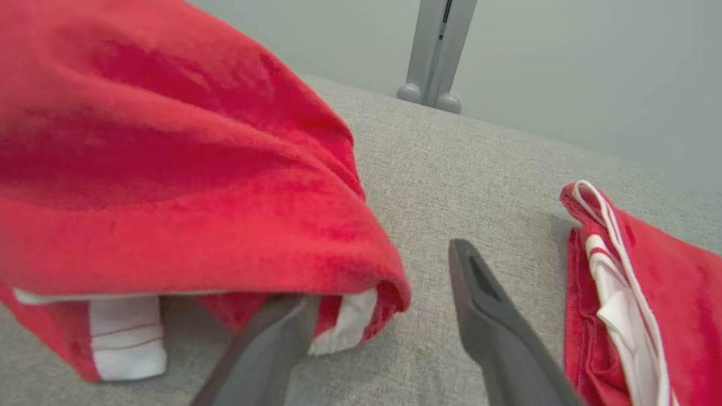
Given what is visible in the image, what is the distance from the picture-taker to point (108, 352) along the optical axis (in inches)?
4.51

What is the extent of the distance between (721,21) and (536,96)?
213 mm

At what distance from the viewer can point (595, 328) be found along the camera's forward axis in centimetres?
13.7

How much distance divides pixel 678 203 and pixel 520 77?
0.337 metres

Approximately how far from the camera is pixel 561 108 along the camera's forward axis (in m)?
0.522

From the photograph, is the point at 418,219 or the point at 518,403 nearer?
the point at 518,403

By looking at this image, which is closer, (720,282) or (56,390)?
(56,390)

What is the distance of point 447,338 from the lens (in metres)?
0.141

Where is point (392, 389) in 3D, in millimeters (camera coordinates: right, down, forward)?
(11, 65, 126)

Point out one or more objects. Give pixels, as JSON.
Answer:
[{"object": "raised hem", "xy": [353, 319]}]

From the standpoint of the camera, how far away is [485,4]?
48.5cm

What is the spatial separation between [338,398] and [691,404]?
0.377ft

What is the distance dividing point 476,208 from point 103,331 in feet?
0.562

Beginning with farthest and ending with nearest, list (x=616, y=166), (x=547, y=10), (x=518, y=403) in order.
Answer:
(x=547, y=10) → (x=616, y=166) → (x=518, y=403)

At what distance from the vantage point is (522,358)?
66mm

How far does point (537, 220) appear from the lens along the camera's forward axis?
19.8 cm

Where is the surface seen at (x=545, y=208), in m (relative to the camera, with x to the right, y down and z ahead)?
(0.105, 0.003, 0.207)

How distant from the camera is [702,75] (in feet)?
1.438
